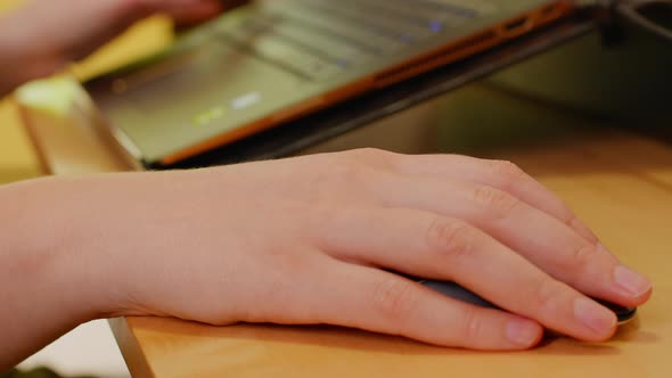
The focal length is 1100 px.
- If I'm looking through this camera, how far away is the black computer mouse @ (483, 303)? Round it.
- 33 cm
- How far do you reckon the spot at (360, 115) is from the black computer mouse @ (483, 303)? Round it.
- 12 cm
- the depth at the spot at (662, 279)? Round it.
- 34 cm
- Would you say the spot at (284, 98) lies more than 20 cm from where the camera is? (yes/no)
- Yes
